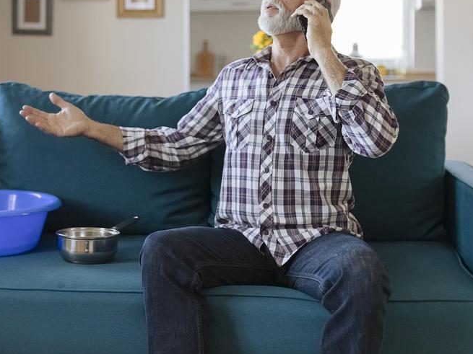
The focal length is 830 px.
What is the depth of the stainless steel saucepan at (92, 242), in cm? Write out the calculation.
Edges: (56, 234), (139, 219)
True size: about 21.0 cm
Apparent size = sqrt((139 - 56)^2 + (234 - 219)^2) = 84 px
Distance from the camera = focal length * true size / apparent size = 830 * 21.0 / 84 = 207.5 cm
